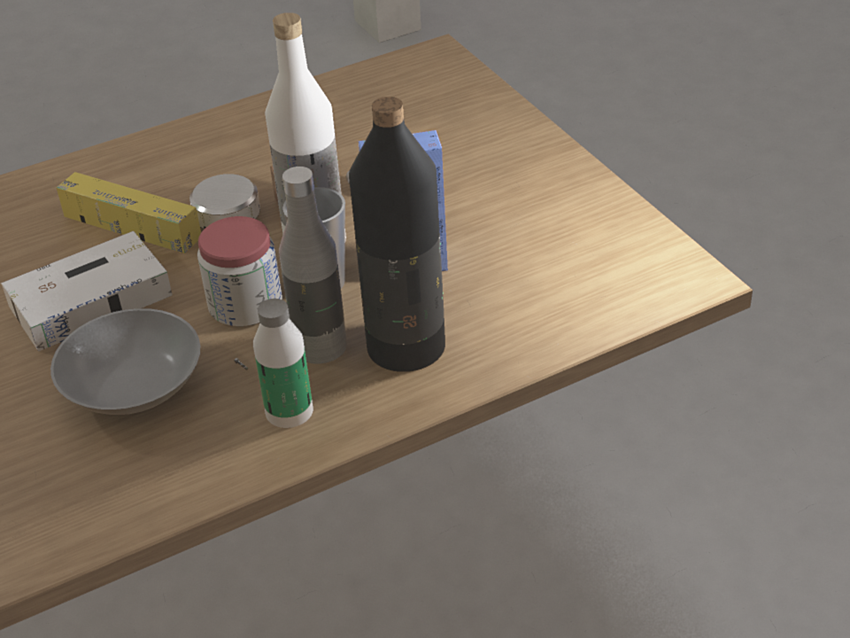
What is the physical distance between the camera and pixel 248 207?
1656mm

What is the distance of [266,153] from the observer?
70.69 inches

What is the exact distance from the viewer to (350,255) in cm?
161.9

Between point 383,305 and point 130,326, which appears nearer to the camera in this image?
point 383,305

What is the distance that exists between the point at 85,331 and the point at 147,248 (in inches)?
6.00

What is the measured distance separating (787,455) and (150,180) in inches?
51.54

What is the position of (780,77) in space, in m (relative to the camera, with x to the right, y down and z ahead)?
(0.914, -0.620, 3.439)

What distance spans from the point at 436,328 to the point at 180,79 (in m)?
2.34

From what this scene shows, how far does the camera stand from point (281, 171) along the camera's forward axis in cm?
154.4

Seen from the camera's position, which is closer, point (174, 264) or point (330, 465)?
point (330, 465)

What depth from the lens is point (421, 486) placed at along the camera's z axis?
96.07 inches

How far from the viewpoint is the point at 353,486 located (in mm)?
2447

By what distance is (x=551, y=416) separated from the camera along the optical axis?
8.389 feet

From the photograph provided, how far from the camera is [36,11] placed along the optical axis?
3920 millimetres

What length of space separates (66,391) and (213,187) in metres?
0.37

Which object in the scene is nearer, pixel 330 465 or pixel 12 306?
pixel 330 465

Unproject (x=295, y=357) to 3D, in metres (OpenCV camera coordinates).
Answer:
(-0.131, 0.039, 1.347)

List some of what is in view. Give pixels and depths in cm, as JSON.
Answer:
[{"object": "jar", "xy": [237, 269], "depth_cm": 147.2}, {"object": "bottle", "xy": [311, 272], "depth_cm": 139.1}]
